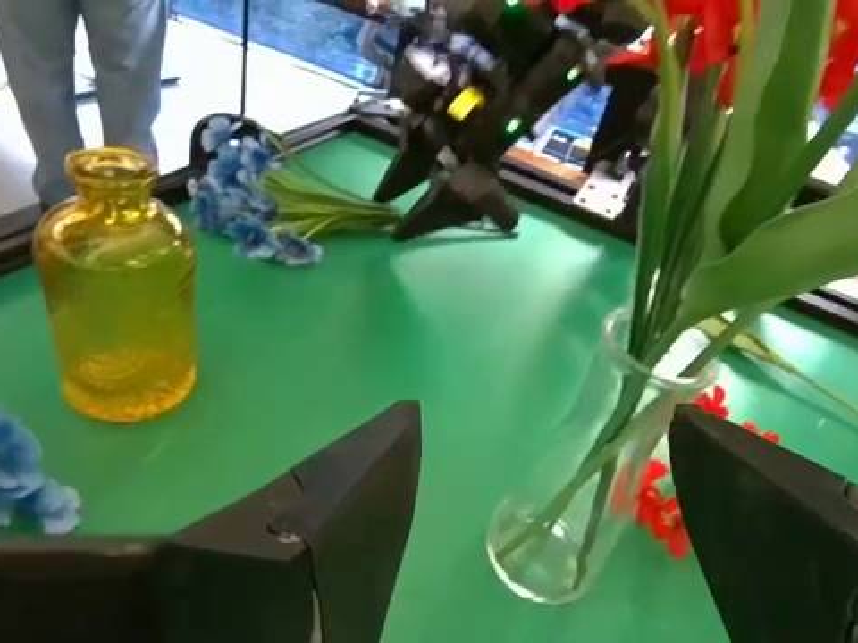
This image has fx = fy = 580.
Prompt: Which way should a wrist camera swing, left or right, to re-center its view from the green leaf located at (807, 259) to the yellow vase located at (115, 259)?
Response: Left

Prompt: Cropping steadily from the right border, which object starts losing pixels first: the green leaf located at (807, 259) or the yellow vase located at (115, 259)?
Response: The green leaf

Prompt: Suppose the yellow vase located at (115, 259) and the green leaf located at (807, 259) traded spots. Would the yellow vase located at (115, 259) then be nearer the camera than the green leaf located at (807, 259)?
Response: Yes

